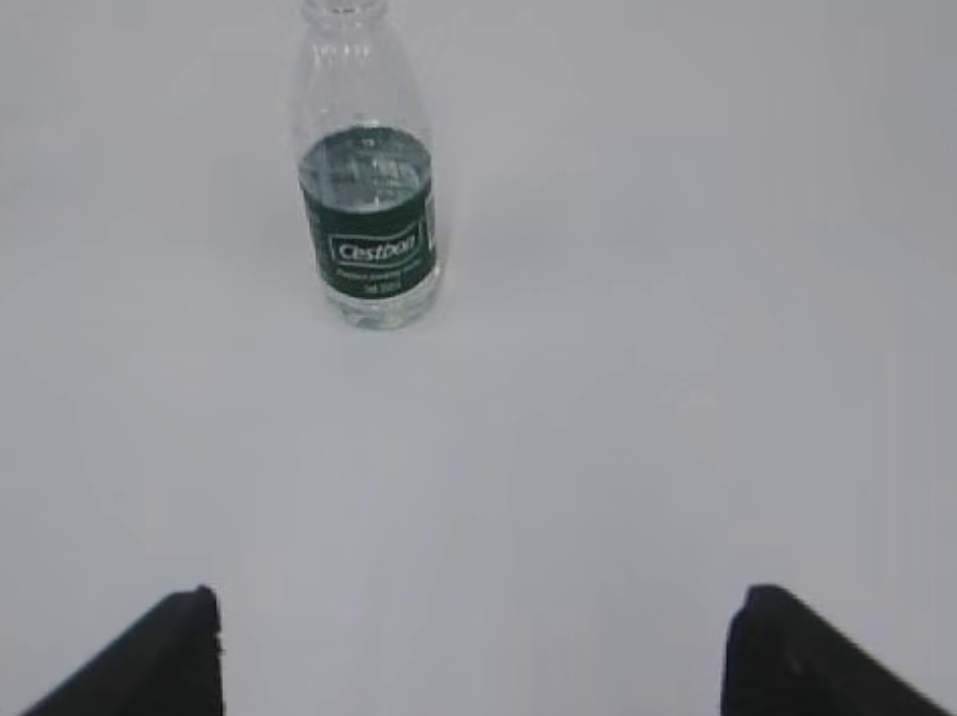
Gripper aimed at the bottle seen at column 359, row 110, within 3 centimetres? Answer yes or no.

no

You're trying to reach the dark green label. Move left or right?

left

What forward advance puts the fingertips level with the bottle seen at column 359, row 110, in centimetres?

31.3

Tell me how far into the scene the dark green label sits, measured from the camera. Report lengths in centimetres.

44.4

